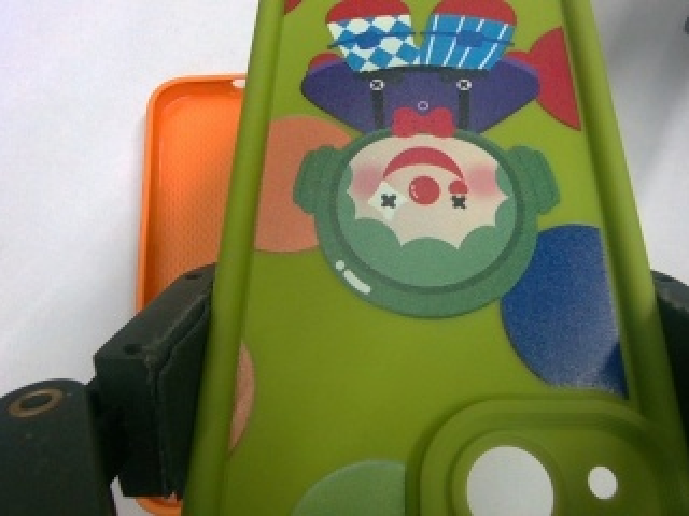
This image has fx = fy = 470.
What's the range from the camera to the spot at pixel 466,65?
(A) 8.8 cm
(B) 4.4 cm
A
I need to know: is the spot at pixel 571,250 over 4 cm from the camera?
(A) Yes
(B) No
A
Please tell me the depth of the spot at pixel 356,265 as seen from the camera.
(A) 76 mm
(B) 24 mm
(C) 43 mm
A
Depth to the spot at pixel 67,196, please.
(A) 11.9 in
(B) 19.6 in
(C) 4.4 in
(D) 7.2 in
D
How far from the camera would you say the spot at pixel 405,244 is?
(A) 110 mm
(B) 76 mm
B
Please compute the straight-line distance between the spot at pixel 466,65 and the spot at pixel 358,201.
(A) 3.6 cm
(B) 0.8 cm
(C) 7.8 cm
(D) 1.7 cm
A
